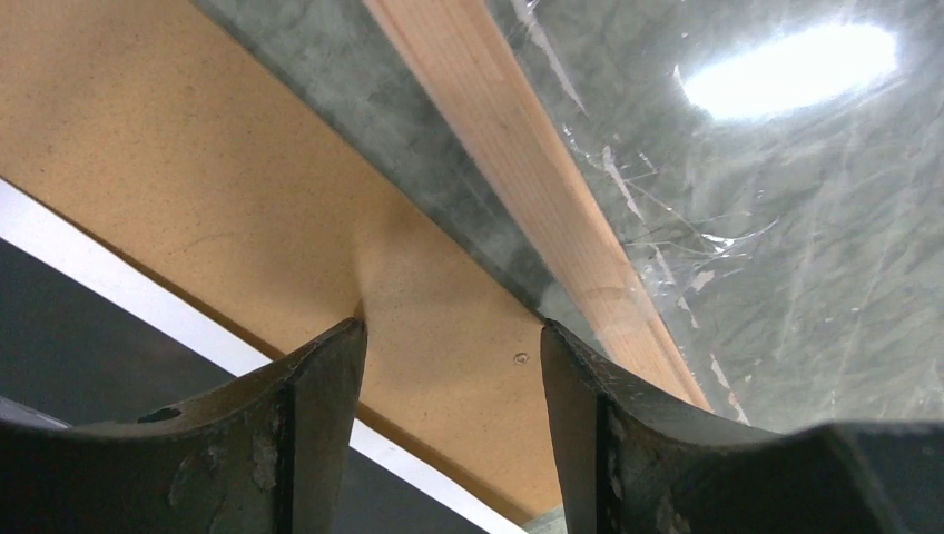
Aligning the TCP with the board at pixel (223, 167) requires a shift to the left.
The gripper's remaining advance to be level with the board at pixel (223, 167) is 1.7 cm.
